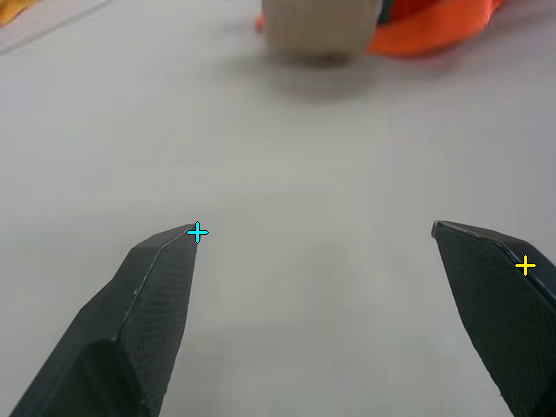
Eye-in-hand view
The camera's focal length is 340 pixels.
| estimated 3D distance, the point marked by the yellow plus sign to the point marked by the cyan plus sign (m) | 0.081 |
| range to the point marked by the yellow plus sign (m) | 0.066 |
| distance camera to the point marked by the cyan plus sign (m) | 0.102 |
